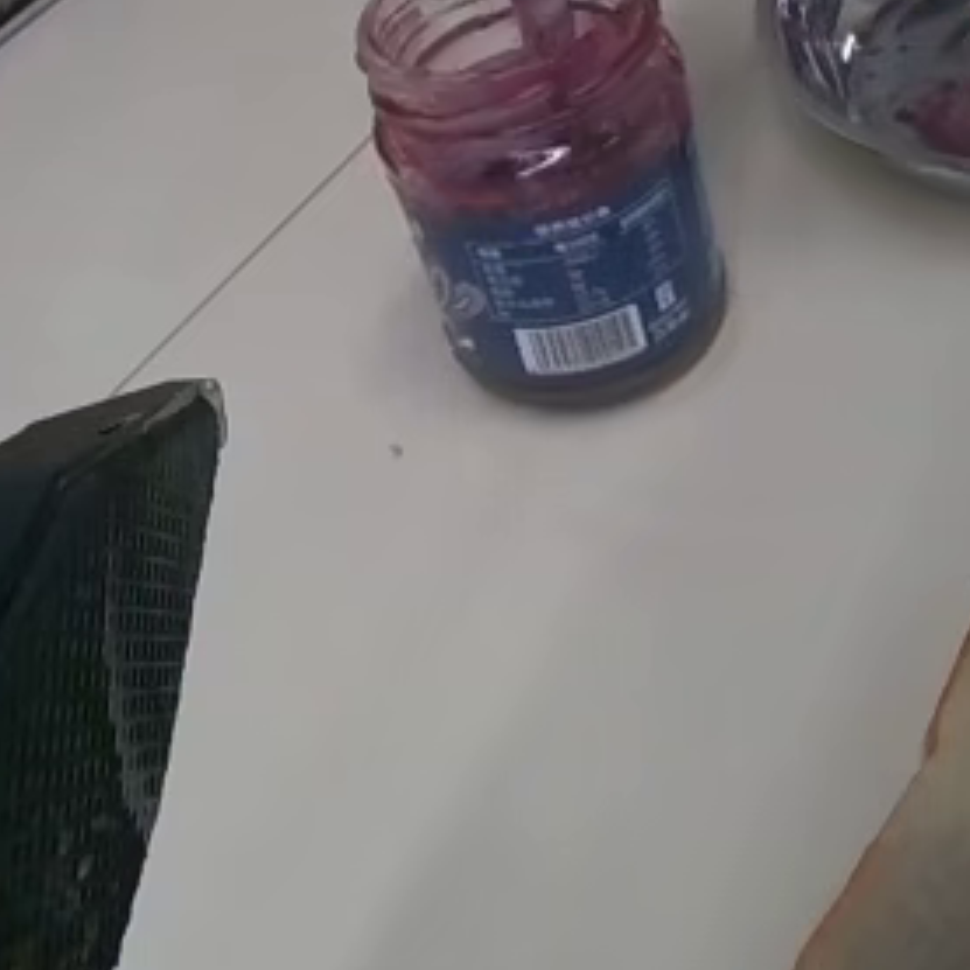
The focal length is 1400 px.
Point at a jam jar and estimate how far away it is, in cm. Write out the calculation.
Location: (544, 162)
Endpoints: (401, 197), (693, 136)
Span in the image = √((693 - 401)² + (197 - 136)²) = 298 px
True span ≈ 5.6 cm
Depth = focal length · true span / span in the image = 1400 · 5.6 / 298 = 26.3 cm
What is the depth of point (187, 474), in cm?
9.4
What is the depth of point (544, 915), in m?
0.207
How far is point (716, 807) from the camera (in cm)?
21.3
